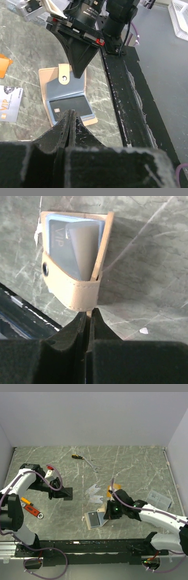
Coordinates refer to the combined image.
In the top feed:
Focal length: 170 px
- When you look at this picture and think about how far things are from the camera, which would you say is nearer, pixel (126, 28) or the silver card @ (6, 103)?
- the silver card @ (6, 103)
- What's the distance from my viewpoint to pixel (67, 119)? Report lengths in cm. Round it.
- around 12cm
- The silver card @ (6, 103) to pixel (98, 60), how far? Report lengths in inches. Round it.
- around 11in
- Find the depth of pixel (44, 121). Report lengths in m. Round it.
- around 0.35m
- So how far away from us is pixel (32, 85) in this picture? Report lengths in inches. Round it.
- around 15in
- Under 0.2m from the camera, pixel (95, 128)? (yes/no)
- no
